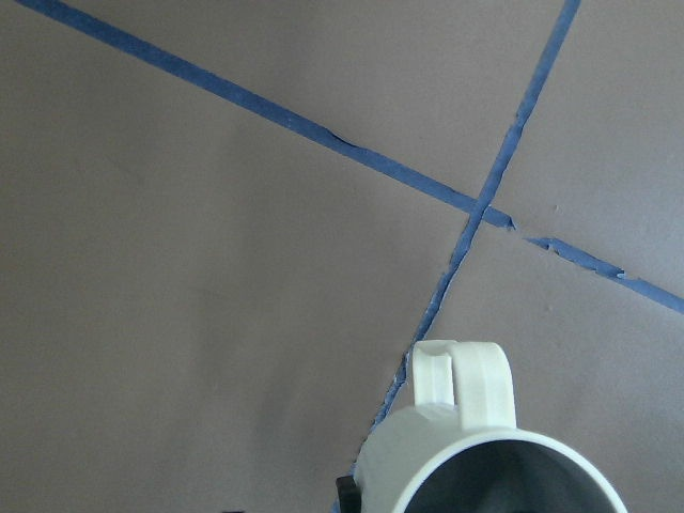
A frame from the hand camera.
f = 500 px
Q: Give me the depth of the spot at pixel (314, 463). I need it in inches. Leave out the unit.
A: 13.3
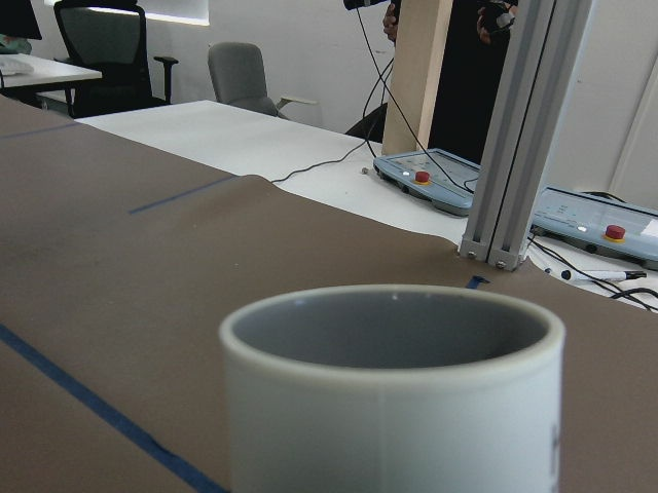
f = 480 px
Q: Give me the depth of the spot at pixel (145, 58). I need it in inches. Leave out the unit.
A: 114.5
